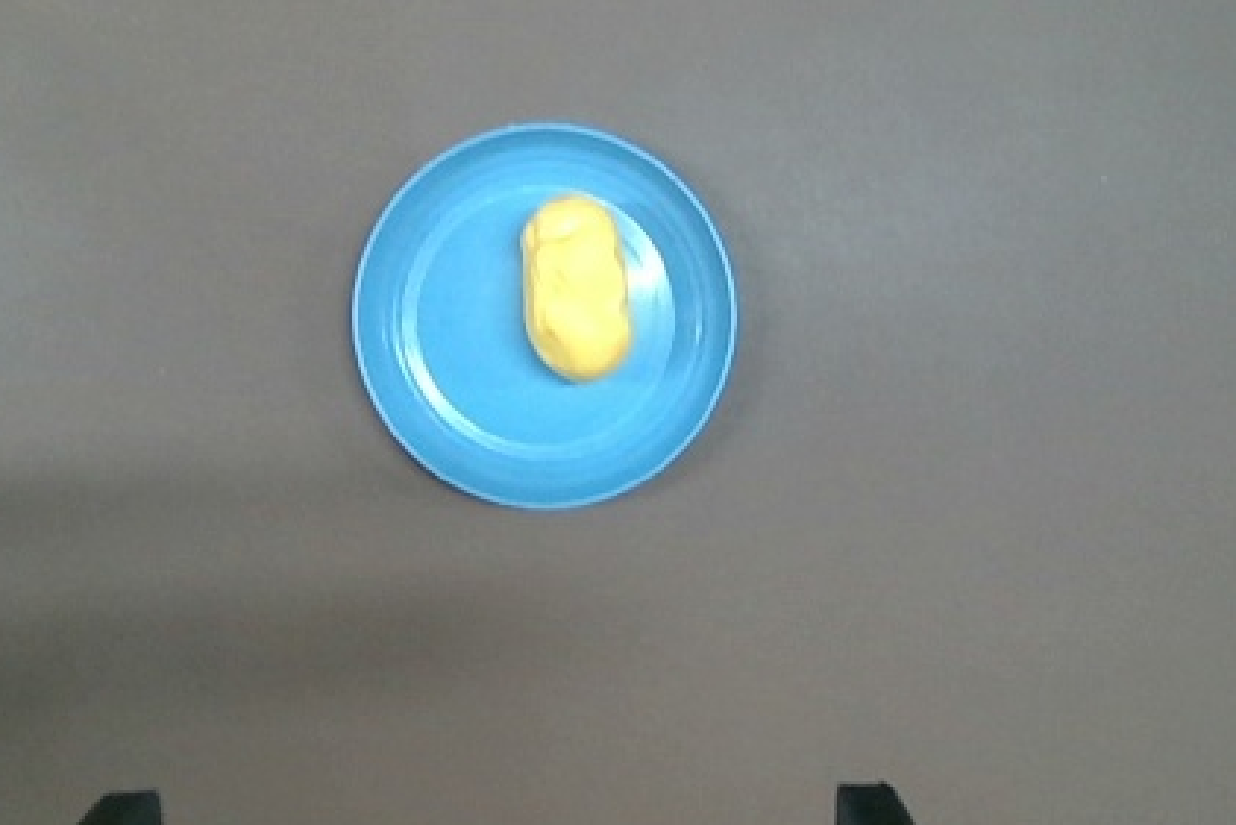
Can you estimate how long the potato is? 3.6 in
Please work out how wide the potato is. 2.0 in
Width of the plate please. 7.8 in
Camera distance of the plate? 23.7 in
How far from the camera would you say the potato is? 21.7 in
